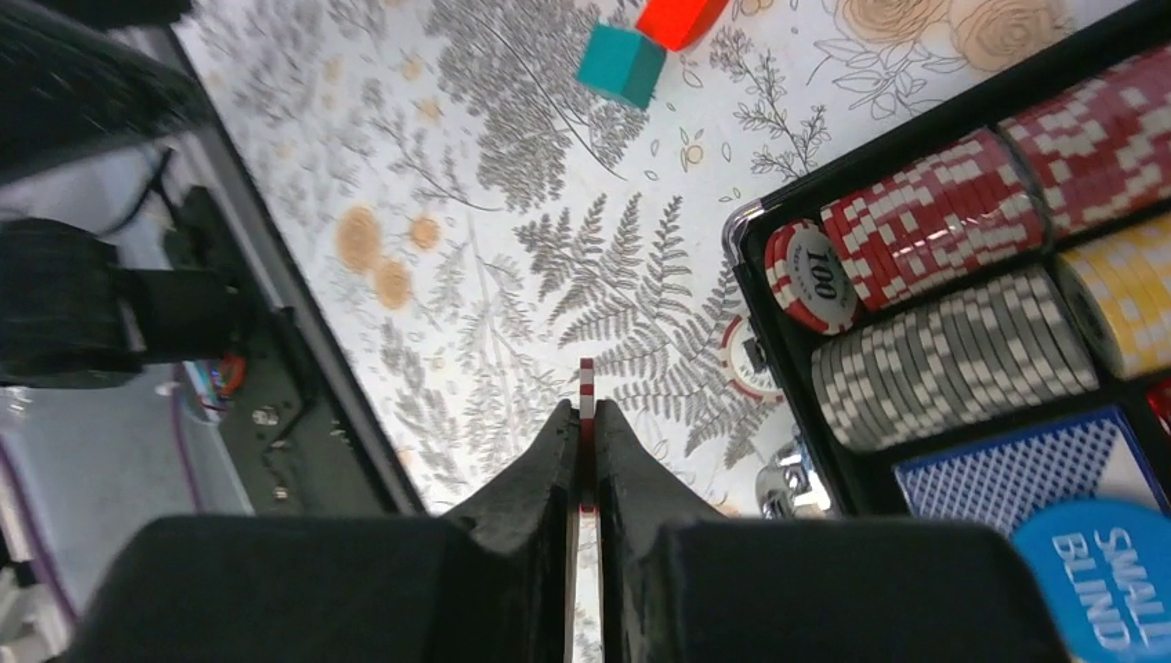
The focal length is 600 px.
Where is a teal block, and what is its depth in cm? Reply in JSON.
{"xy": [623, 58], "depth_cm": 24.5}
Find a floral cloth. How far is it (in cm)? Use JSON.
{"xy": [501, 207], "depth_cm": 31.1}
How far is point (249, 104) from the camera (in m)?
0.41
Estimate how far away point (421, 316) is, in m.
0.34
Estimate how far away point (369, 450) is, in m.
0.37
